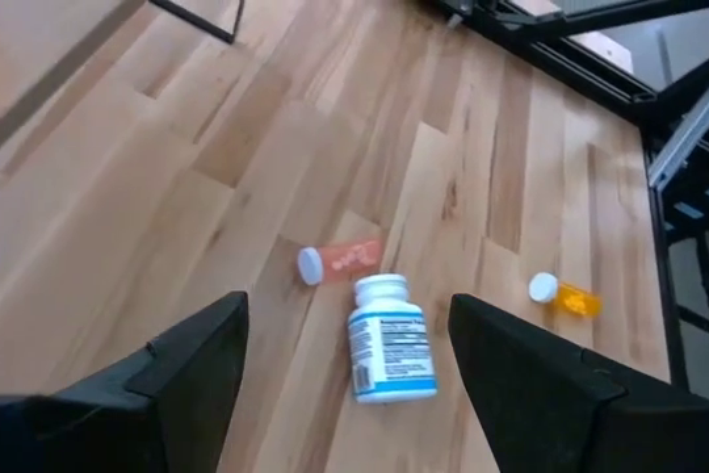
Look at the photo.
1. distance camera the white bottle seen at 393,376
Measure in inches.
10.7 in
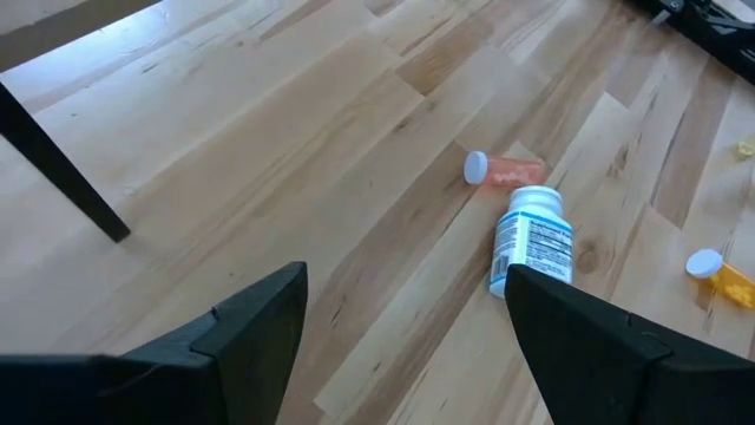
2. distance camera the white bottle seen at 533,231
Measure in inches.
10.6 in
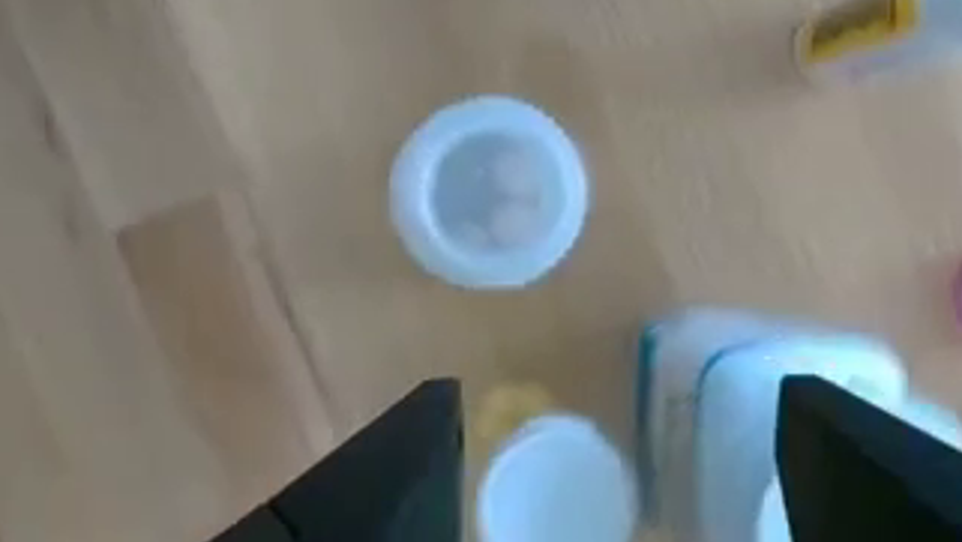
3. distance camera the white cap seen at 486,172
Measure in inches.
6.2 in
